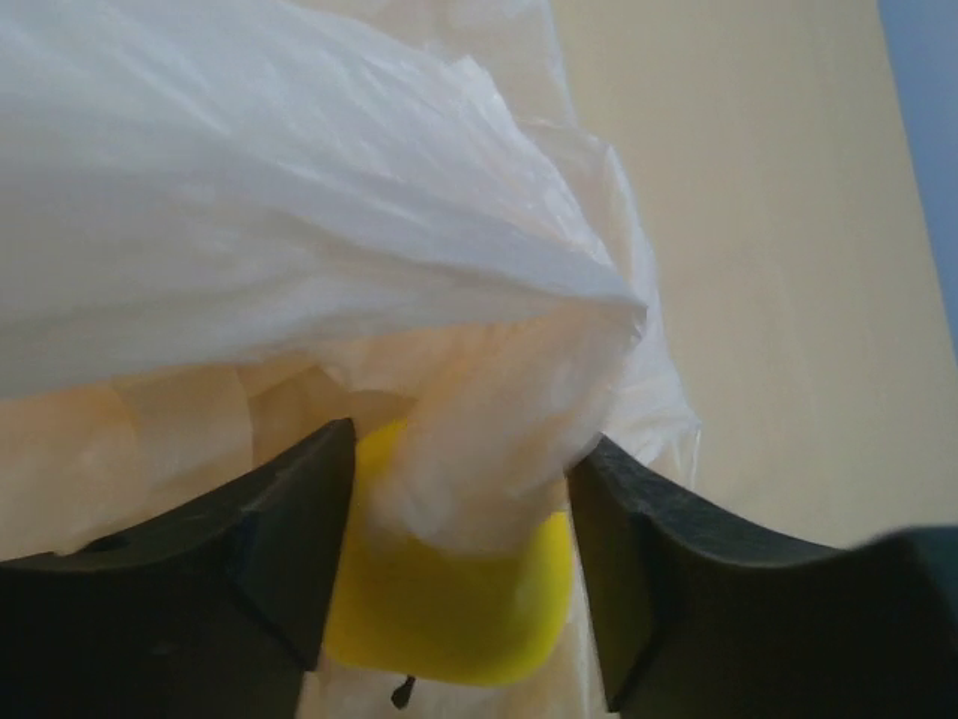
(1) Give me the fingertip distance to the round yellow fruit seen at (451, 601).
Solution: roughly 4.2 cm
